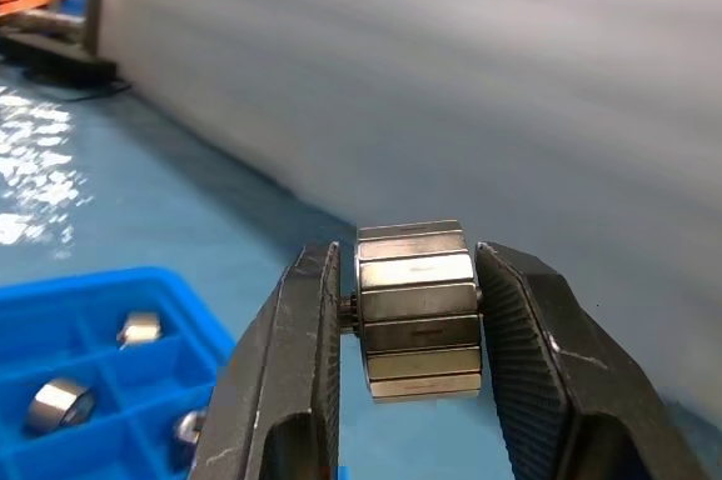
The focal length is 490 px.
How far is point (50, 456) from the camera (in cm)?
23.3
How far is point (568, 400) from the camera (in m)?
0.06
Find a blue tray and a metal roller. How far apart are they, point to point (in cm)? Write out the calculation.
Blue tray: pixel (29, 334), depth ≈ 29.3 cm
Metal roller: pixel (413, 313), depth ≈ 9.2 cm
Gap in the image plane ≈ 21.2 cm
Depth gap = 29.3 - 9.2 = 20.1 cm
Distance = sqrt(gap in the image plane^2 + depth gap^2) = sqrt(21.2^2 + 20.1^2) = 29.2 cm
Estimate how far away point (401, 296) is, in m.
0.09
